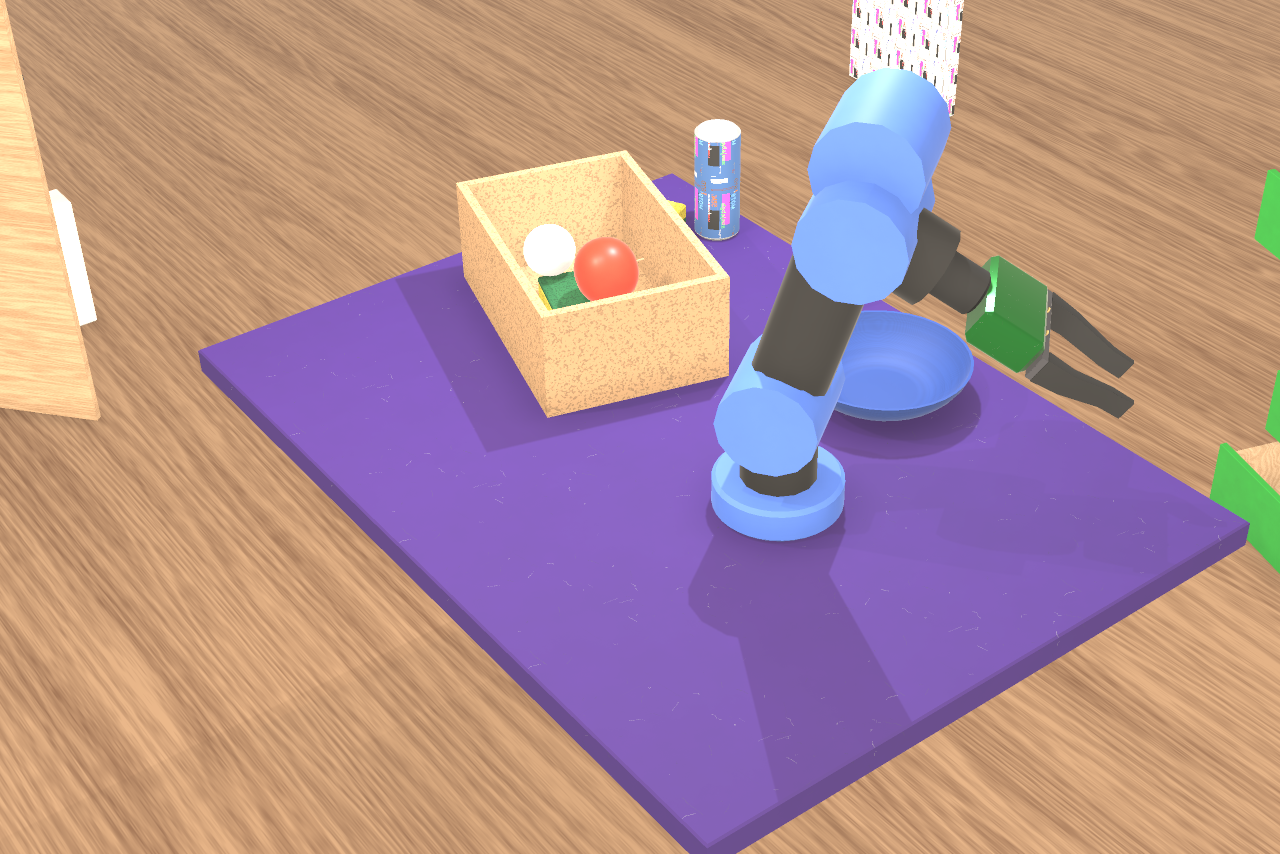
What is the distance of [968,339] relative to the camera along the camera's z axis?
152.2 centimetres

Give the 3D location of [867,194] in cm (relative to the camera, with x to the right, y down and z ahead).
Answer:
(18.0, -18.4, 147.0)

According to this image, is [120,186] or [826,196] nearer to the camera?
[826,196]

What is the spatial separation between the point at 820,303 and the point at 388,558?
5.328ft

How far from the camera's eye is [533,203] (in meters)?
2.087

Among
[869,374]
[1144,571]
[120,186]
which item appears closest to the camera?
[1144,571]

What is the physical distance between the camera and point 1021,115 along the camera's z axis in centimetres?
434.1

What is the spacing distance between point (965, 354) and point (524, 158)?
2.448 meters

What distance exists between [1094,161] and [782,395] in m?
2.729

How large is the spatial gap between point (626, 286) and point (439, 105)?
261.2 cm

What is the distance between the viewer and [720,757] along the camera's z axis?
1501 millimetres

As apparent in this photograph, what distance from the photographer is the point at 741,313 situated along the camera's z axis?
2.043 meters

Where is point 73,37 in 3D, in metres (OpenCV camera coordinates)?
(-1.464, -1.007, 4.807)

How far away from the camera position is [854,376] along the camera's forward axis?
1.932 m

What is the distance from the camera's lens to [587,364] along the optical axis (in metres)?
1.871

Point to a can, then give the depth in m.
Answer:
[717,179], 2.122 m

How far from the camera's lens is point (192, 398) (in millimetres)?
3460

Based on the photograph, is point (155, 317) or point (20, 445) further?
point (155, 317)
